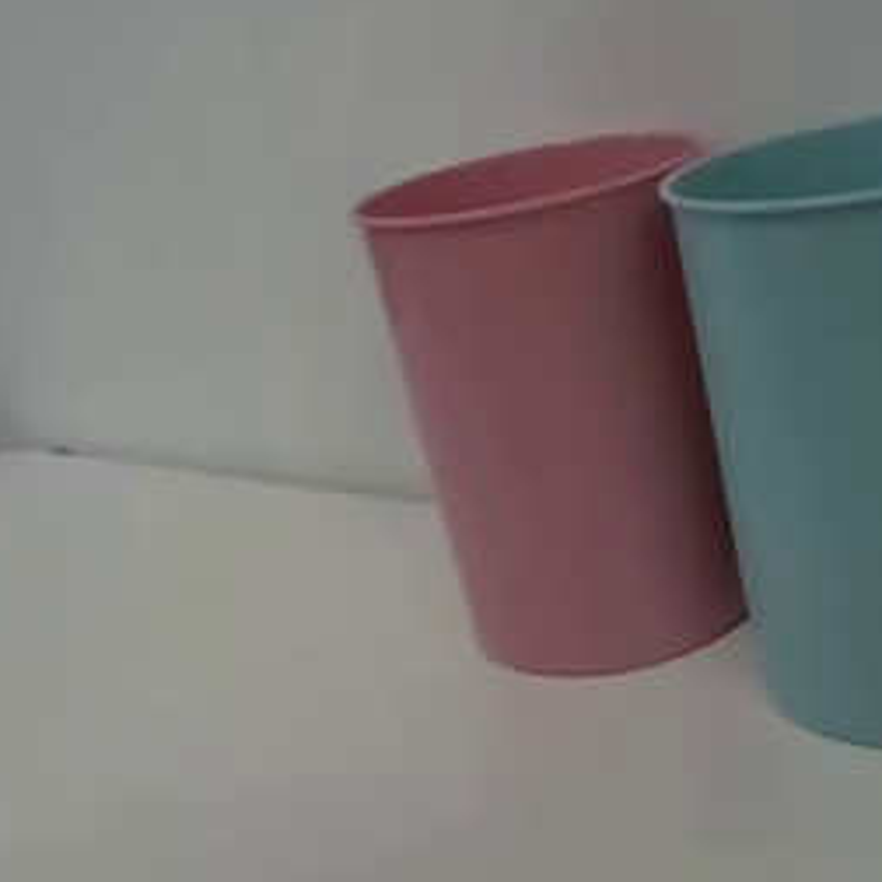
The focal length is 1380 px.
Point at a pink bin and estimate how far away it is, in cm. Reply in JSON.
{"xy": [547, 351], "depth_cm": 58.0}
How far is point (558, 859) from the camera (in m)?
0.525
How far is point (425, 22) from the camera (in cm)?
72.7
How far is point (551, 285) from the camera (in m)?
0.567
